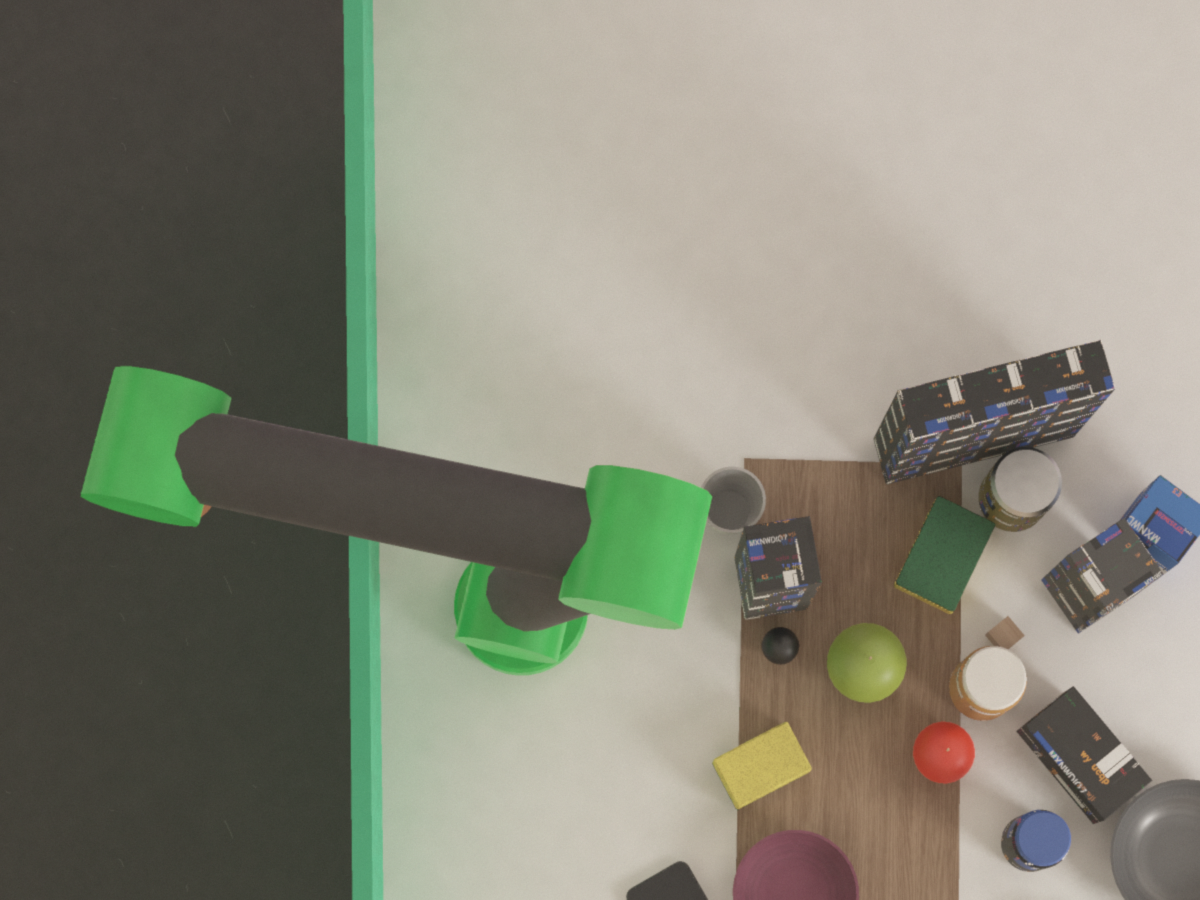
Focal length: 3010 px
**How far back from the lens is the sponge at (x=944, y=555) in m? Reply in plain English.**
About 3.2 meters from the camera.

**What's the z-distance of the cube at (x=1005, y=634) from the camera in m? Reply in plain English.**
I'd say 3.2 meters.

**What's the range from the camera to the box at (x=1165, y=522) in m? Reply in plain English.**
Somewhere near 3.1 meters.

**Figure out whether point (x=123, y=459) or point (x=411, y=195) is nearer the camera. Reply in plain English.**
That's point (x=123, y=459).

**how far away is point (x=699, y=878) from the camera in this shot
(in m) Reply in plain English.**
Around 3.2 meters.

**Now find how far the box at (x=1165, y=522) is from the cube at (x=1005, y=634). (in m) Reply in plain English.**
roughly 0.2 meters

**Let me know the depth of point (x=821, y=855). (in m) Reply in plain English.**
I'd estimate 3.1 meters.

**From the camera, how far is point (x=1168, y=511) in m? Reply in plain English.**
Its depth is about 3.1 meters.

